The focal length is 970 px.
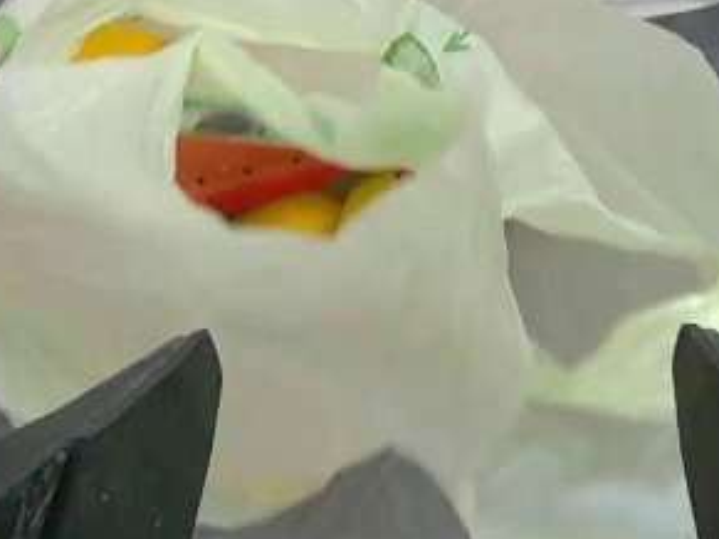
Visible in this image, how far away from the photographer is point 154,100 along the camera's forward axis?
247 millimetres

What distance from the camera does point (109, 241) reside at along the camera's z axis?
0.800ft

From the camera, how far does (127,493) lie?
4.44 inches

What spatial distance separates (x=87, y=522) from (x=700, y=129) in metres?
0.253

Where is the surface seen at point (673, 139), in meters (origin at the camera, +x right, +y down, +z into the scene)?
(0.103, -0.042, 0.308)

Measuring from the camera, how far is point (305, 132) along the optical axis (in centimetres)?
25.6

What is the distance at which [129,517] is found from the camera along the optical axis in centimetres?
11.4

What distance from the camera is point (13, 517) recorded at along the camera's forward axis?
0.284ft

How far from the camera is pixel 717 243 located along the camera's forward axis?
0.285 metres

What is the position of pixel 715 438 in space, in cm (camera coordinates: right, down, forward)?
(4.7, 2.3, 12.5)

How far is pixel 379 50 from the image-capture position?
0.348 metres

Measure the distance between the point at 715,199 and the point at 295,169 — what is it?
189 mm

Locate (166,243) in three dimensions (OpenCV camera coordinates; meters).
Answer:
(-0.045, -0.006, 0.232)

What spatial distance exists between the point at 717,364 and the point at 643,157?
0.195m

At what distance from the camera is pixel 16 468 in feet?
0.316

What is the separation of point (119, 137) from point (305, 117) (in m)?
0.047
